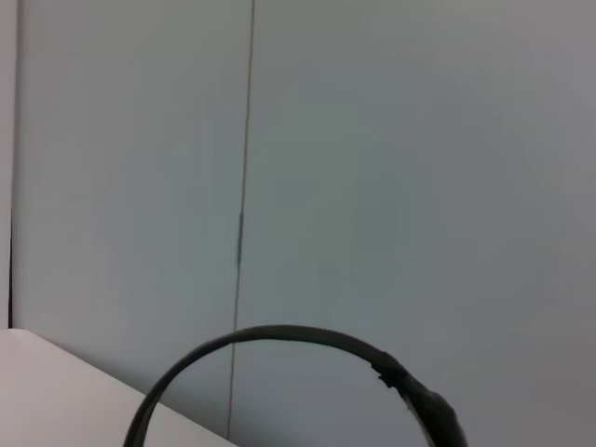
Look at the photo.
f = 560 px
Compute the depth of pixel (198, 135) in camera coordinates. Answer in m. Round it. 0.54 m
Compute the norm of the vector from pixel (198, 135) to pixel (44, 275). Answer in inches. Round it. 13 in
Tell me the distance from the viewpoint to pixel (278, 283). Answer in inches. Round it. 19 in
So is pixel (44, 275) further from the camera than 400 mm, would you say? yes
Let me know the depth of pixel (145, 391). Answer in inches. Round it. 24 in
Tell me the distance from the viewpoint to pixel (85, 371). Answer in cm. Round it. 64 cm
